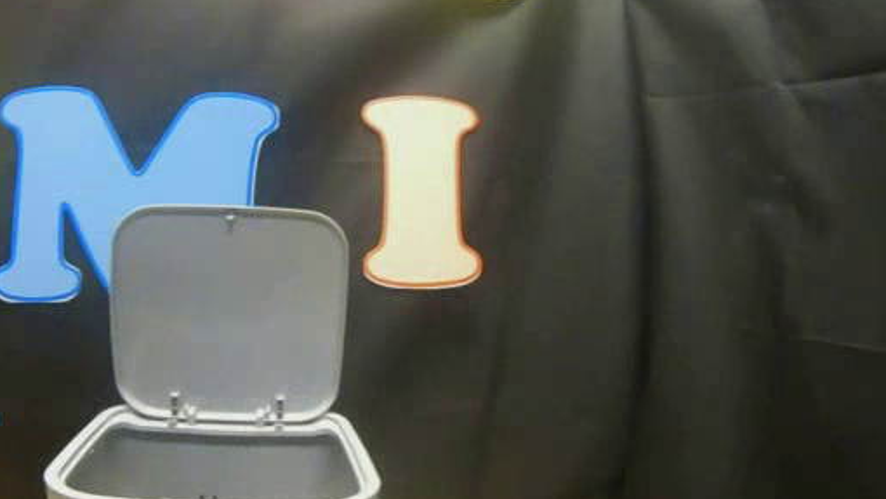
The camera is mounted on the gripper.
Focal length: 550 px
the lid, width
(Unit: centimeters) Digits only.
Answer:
19.8
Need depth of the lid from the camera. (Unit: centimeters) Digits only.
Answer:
44.8
